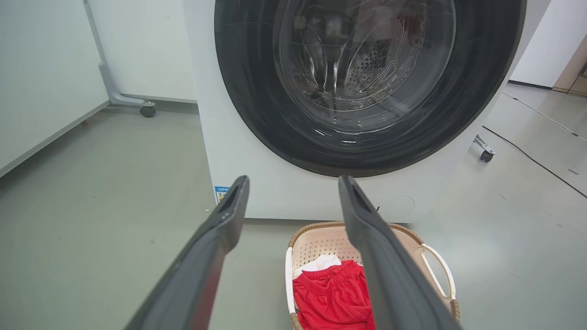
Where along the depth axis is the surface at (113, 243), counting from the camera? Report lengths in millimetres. 581
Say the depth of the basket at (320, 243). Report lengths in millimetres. 522
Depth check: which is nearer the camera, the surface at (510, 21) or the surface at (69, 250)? surface at (510, 21)
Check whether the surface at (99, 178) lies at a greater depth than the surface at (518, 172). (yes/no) no
